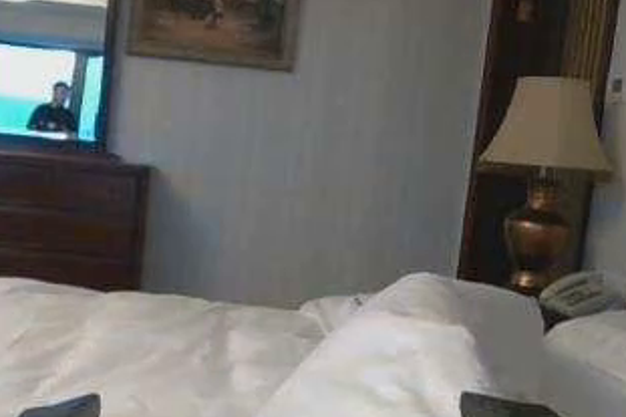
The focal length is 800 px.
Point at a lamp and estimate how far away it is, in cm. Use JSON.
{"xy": [546, 135], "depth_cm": 243.3}
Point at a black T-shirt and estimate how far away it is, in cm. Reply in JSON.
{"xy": [49, 117], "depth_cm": 362.0}
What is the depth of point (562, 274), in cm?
265.8
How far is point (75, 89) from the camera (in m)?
3.616
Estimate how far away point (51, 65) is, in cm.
359.5
